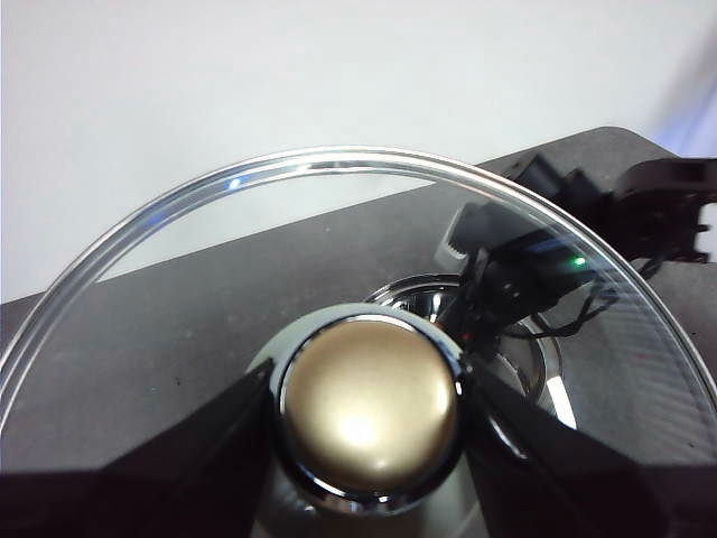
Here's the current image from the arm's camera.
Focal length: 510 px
Q1. Estimate how far from the lens pixel (394,498) is.
a: 5.6 cm
b: 9.9 cm
A1. b

Q2. From the camera, how far is pixel (279,235)?
a: 58.8 cm
b: 142.7 cm
c: 91.6 cm
A2. c

Q3. The pot at (555,369) — depth?
a: 97.4 cm
b: 53.5 cm
c: 177.1 cm
d: 29.4 cm
A3. b

Q4. what's the real distance pixel (195,402) to pixel (393,444)
a: 32.4 cm
b: 62.6 cm
A4. b

Q5. how far apart the pot at (555,369) and pixel (394,498)
a: 31.5 cm
b: 48.1 cm
A5. b

